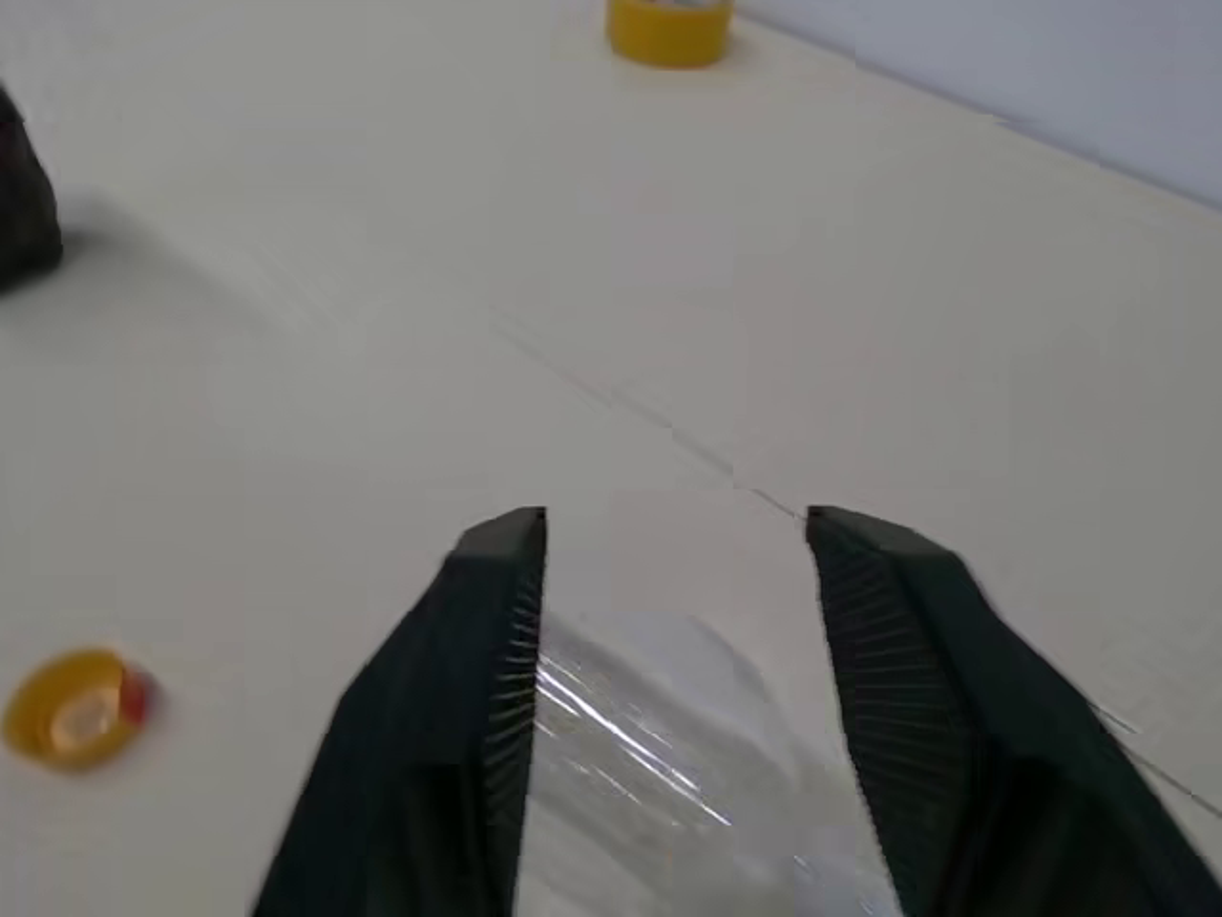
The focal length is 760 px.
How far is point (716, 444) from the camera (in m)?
0.29
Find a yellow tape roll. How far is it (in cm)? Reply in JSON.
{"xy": [652, 33], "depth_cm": 49.0}
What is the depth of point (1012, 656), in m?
0.07
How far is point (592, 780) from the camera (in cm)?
21.2
